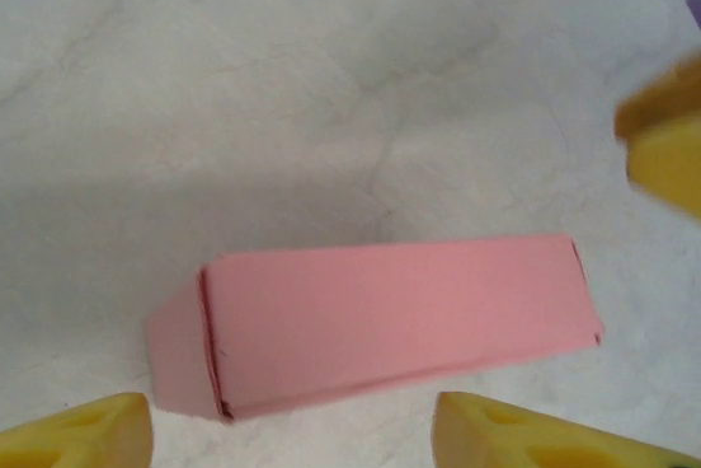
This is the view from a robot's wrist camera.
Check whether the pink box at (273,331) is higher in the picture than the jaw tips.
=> Yes.
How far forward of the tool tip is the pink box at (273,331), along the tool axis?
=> 0.043 metres.
